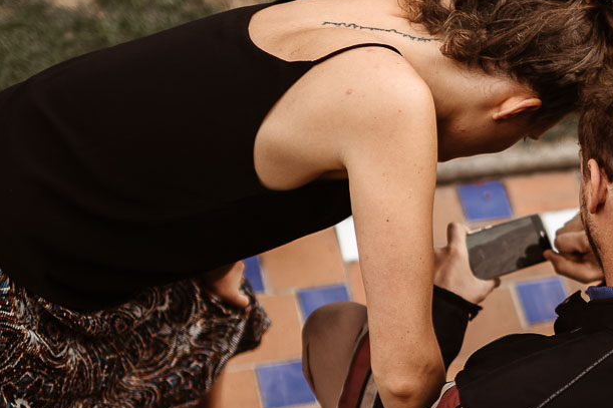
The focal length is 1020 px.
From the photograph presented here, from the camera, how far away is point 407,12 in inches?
86.0

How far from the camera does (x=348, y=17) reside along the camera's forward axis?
214 centimetres

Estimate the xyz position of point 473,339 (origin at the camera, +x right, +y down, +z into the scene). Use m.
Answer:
(0.62, 0.51, 3.77)

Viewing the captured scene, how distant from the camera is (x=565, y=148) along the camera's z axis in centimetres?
426

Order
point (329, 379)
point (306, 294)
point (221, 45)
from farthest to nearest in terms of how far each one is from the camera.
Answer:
point (306, 294) → point (329, 379) → point (221, 45)

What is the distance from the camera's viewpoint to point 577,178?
13.8ft

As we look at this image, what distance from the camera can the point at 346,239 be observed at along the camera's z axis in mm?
4015

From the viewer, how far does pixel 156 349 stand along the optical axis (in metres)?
2.69

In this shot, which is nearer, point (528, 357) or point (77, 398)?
point (528, 357)

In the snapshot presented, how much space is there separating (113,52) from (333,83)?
0.57m

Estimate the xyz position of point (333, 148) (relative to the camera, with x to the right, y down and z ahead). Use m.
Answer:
(0.05, -0.11, 2.00)

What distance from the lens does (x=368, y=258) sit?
6.45 ft

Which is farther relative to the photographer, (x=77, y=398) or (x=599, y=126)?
(x=77, y=398)

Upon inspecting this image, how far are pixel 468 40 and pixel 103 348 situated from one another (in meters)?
1.17

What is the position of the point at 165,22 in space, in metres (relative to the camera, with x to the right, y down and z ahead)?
(-0.60, -0.78, 4.64)

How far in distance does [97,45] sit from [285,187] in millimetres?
2562

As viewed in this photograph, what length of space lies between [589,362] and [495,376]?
0.55ft

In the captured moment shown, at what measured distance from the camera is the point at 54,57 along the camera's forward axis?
449 cm

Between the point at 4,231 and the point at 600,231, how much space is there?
1.26 meters

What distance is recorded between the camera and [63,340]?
247 cm

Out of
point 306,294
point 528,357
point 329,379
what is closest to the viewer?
point 528,357

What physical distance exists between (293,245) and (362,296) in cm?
34

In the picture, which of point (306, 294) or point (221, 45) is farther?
point (306, 294)
